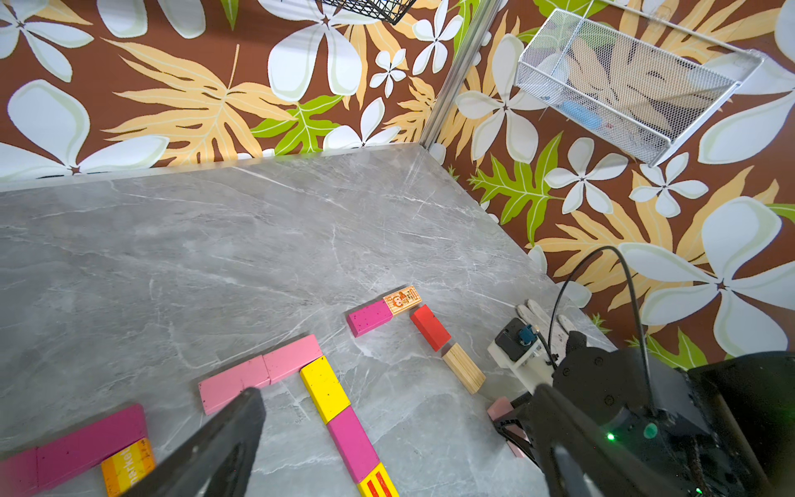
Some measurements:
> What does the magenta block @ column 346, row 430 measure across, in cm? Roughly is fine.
Approximately 3 cm.
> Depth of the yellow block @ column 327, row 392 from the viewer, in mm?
Approximately 311 mm.
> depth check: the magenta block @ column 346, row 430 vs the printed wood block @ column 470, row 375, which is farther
The printed wood block.
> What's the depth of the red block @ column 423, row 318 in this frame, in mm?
Approximately 418 mm.
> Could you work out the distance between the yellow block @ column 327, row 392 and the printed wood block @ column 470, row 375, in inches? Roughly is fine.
Approximately 8 in.
